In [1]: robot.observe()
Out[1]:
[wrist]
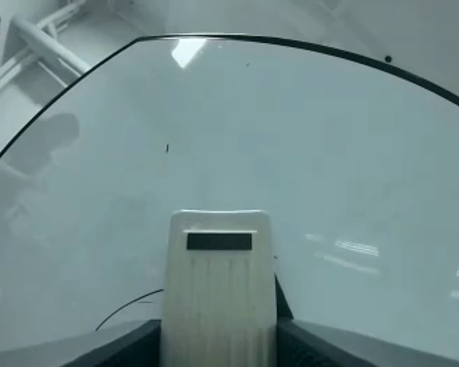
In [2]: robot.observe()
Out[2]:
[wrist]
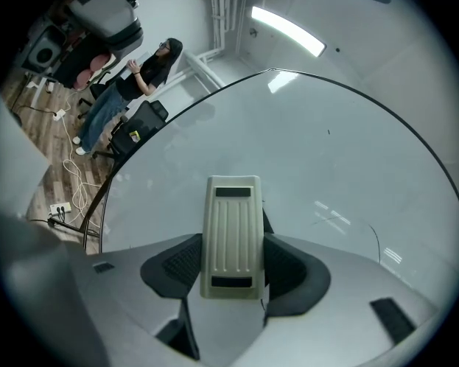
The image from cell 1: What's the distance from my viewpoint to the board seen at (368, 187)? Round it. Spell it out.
six inches
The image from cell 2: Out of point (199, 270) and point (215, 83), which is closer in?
point (199, 270)
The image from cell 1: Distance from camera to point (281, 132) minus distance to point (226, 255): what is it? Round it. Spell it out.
four inches
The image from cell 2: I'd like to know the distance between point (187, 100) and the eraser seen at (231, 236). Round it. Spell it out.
one hundred eight inches
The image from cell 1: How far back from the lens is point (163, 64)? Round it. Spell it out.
thirteen inches
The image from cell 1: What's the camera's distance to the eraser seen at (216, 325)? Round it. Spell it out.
three inches
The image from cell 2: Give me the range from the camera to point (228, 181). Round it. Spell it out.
four inches
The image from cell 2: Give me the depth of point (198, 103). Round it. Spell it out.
fourteen inches
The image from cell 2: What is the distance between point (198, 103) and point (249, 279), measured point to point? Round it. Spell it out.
nineteen inches
